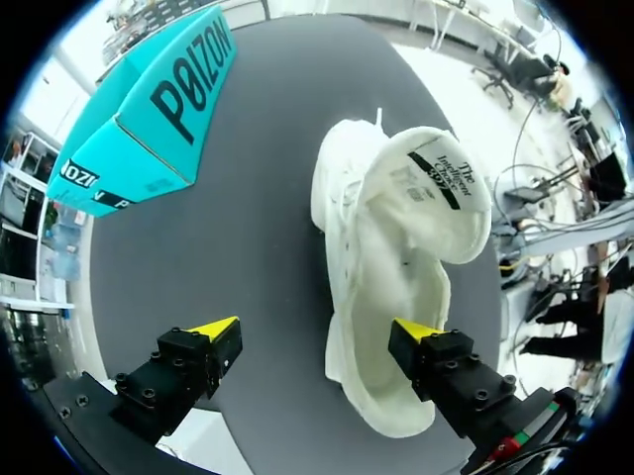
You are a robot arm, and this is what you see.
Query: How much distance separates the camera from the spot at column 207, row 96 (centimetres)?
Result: Around 23.8 centimetres.
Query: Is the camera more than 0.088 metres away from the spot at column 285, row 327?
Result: Yes.
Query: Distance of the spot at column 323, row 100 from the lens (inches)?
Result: The spot at column 323, row 100 sits about 10.3 inches away.
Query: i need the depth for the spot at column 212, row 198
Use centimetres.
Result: Estimated at 23.6 centimetres.
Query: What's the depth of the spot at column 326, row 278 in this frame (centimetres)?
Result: About 21.5 centimetres from the camera.
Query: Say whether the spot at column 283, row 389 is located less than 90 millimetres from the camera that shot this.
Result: No.
